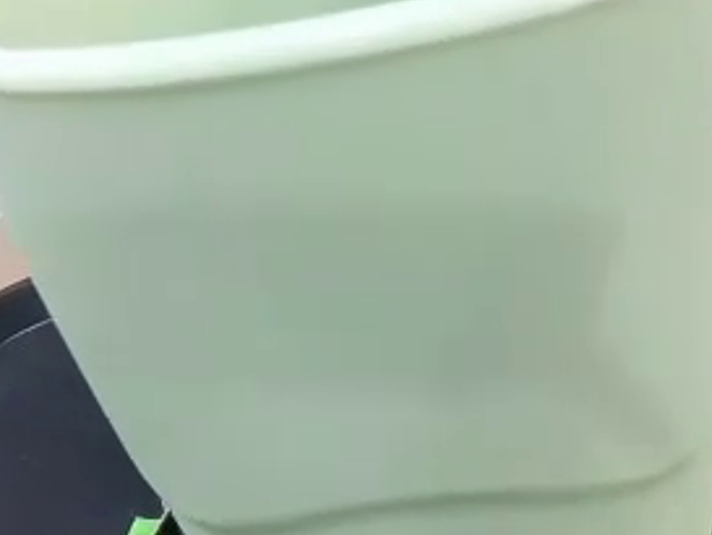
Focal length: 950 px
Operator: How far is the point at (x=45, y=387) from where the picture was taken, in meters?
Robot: Approximately 0.299 meters.
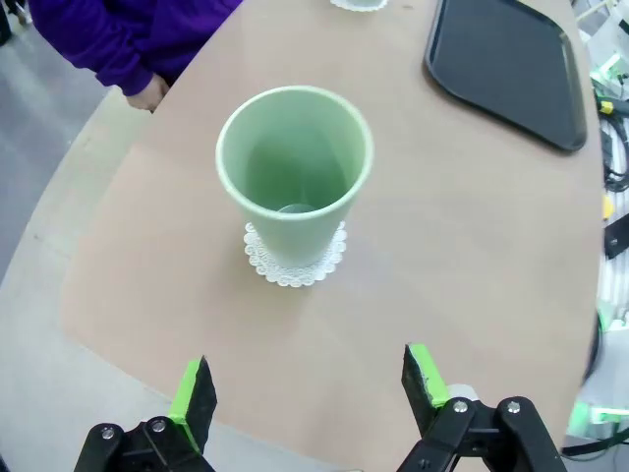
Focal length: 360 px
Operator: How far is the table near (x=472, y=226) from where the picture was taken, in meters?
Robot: Approximately 0.349 meters.
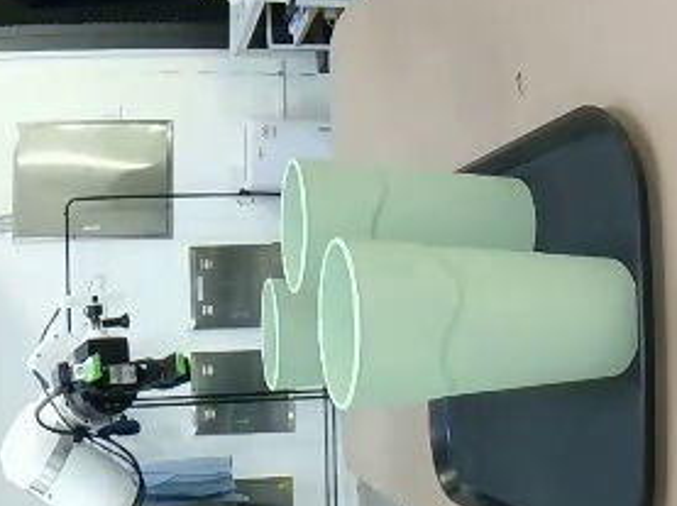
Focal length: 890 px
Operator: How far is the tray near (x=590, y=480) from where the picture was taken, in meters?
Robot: Approximately 0.491 meters.
